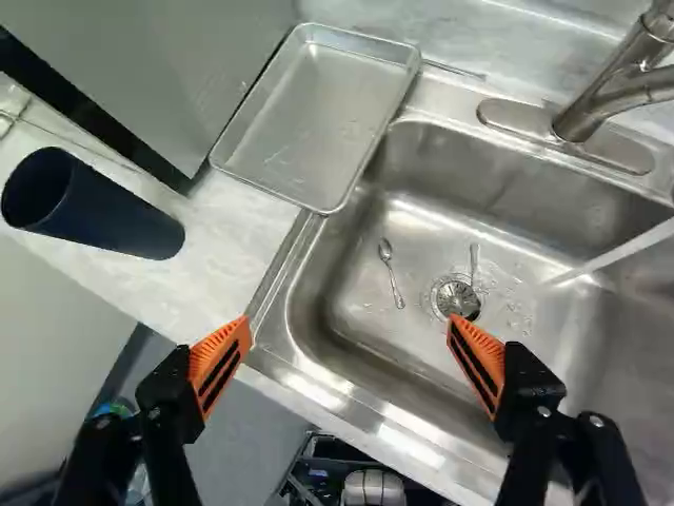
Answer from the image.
shallower of the dark cup located at [100, 206] and the point at [97, 491]:
the point at [97, 491]
closest to lens, the point at [135, 431] or the counter located at [234, 248]:
the point at [135, 431]
the point at [374, 233] ↔ the counter located at [234, 248] distance:
31cm
the point at [374, 233] depth value:
57cm
more distant of the point at [178, 167] / the point at [292, 102]:
the point at [292, 102]
the point at [273, 339] distance from lens:
35cm
viewer distance to the point at [317, 174]:
39cm
the dark cup located at [100, 206] distance from the point at [292, 102]:
32cm
